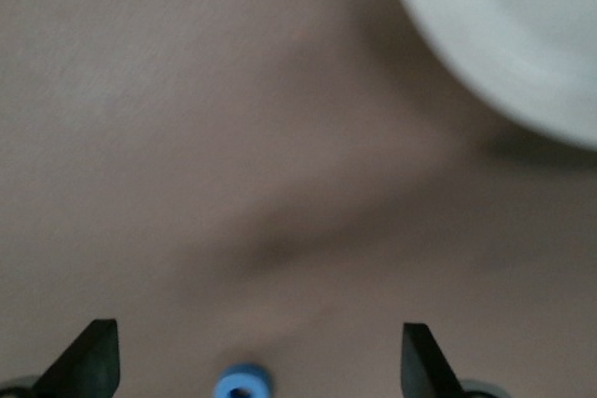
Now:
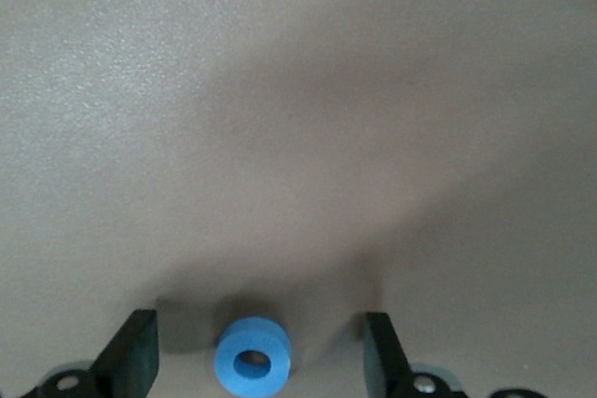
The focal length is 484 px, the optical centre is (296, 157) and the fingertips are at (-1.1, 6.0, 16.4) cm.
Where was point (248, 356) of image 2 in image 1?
[237, 391]
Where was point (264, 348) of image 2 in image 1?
[249, 387]
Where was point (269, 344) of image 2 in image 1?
[252, 385]
